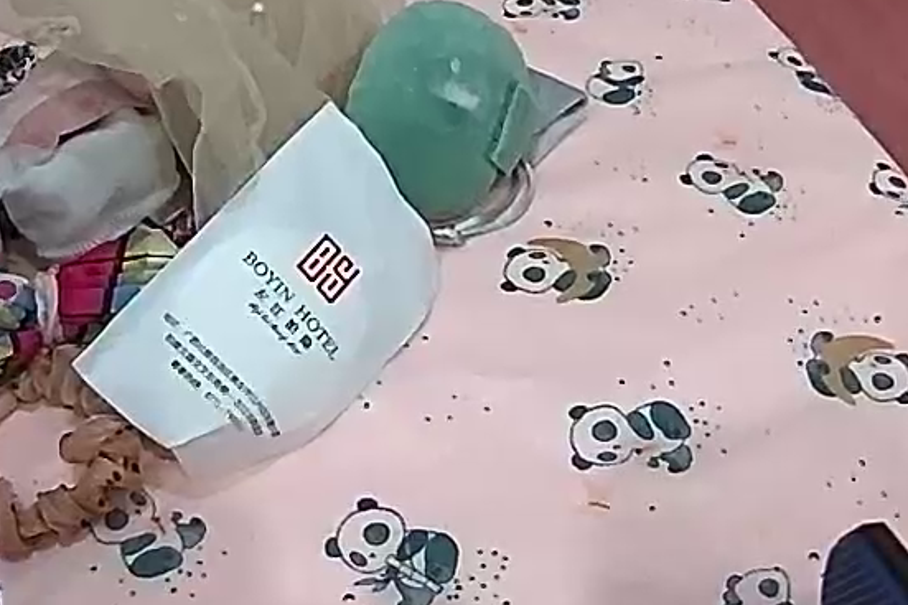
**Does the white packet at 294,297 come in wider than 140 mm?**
No.

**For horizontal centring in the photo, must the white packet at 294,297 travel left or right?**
Right.

